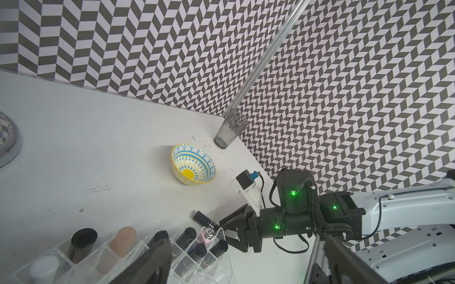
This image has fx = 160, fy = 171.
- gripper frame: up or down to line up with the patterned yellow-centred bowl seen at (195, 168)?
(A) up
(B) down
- B
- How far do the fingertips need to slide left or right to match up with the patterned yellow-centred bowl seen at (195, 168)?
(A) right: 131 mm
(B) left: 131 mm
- B
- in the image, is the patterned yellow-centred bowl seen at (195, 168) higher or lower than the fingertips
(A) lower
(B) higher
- B
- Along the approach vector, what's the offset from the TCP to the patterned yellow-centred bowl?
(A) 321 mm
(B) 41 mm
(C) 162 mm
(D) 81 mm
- A
